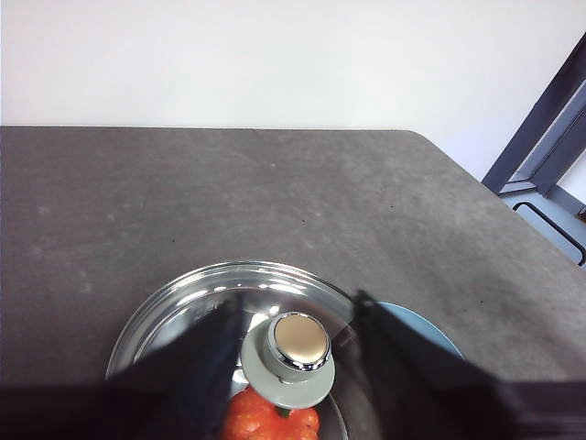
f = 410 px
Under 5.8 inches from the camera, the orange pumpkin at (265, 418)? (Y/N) N
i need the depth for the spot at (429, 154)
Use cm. around 112.9 centimeters
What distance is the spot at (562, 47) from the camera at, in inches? around 51.4 inches
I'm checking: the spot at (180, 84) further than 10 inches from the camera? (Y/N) Y
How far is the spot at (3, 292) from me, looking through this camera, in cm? around 44.3 centimeters
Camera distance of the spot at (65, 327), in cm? around 43.6 centimeters
